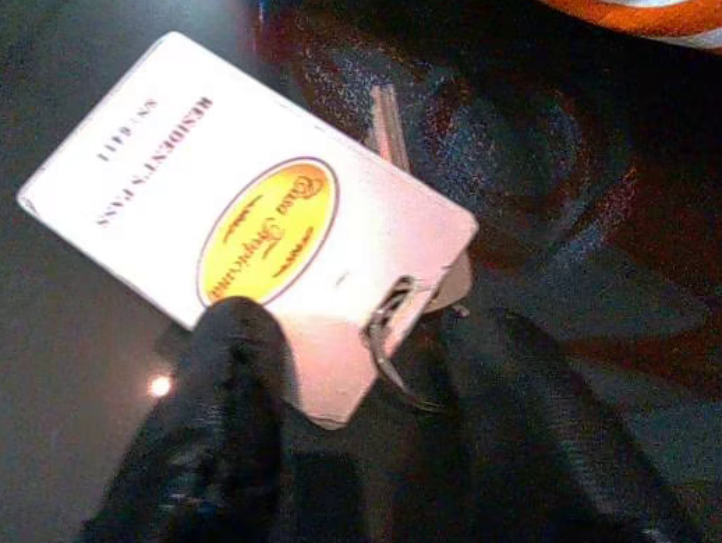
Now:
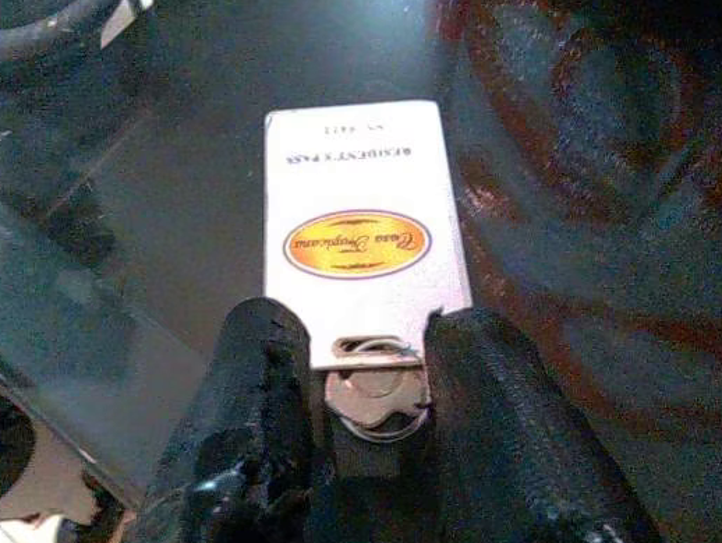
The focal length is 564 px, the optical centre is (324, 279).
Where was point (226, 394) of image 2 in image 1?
on the gripper
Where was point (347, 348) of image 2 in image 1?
moved
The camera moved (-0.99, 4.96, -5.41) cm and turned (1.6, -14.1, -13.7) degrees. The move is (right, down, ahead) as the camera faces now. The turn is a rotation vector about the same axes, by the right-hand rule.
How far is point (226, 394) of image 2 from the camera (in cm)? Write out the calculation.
Match in image 1: it moves with the camera, so can't triangulate
Depth by eye ≈ 6.9 cm
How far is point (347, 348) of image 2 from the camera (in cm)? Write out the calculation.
Match in image 1: it moved, so can't triangulate
Depth by eye ≈ 11.5 cm
